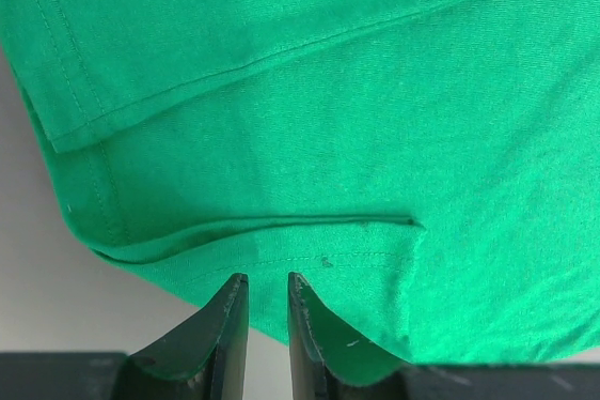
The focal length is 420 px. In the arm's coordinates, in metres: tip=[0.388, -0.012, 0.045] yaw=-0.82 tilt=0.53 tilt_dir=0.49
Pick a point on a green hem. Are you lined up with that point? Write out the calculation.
Green hem: pixel (269, 230)
Spot straight below the gripper: (257, 253)
Error right in the picture ≈ 0.005 m
Error up in the picture ≈ 0.011 m
Picture right, in the arm's axes = (cos(yaw), sin(yaw)) = (cos(-0.82), sin(-0.82)) = (0.682, -0.731)
Picture up, in the arm's axes = (-sin(yaw), cos(yaw)) = (0.731, 0.682)
Move = error right × picture right + error up × picture up = 0.005 × (0.682, -0.731) + 0.011 × (0.731, 0.682) = (0.011, 0.004) m
Goal = tip + move = (0.388, -0.012) + (0.011, 0.004) = (0.399, -0.008) m
Distance to move = √(0.011² + 0.004²) = 0.012 m
Lined up (within 0.02 m)? 0.012 < 0.02, so yes
